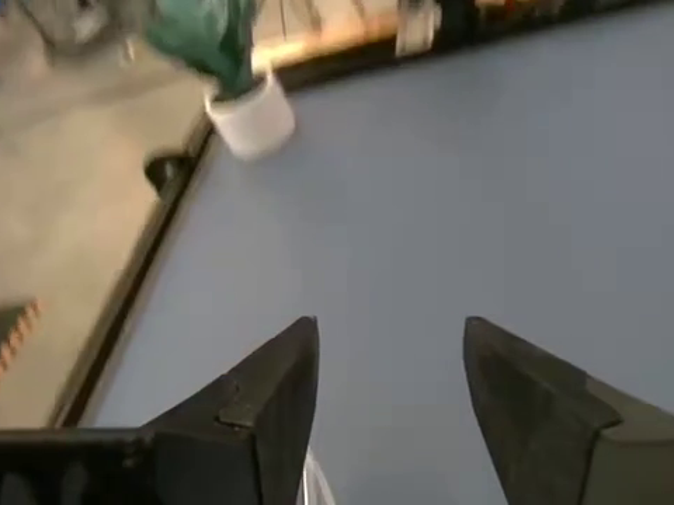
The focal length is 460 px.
Compute the depth of the point at x=287, y=441 in camera coordinates. -> around 0.075 metres
distance the point at x=407, y=56 and the point at x=59, y=93 -> around 3.999 metres
Work out how far the point at x=407, y=56 is from the camera's viewpoint. -> around 0.608 metres
